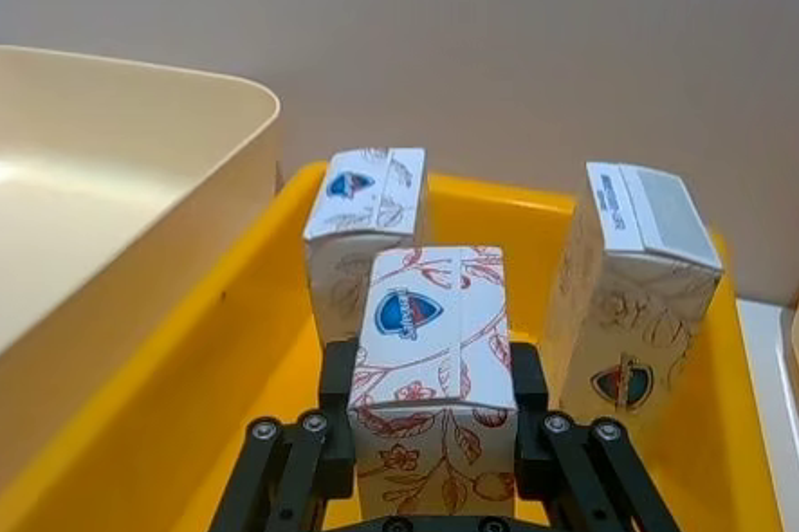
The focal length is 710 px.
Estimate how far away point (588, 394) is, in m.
0.236
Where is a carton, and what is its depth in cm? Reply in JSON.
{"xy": [430, 406], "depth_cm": 14.9}
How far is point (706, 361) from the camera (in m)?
0.223
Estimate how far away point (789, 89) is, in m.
0.316
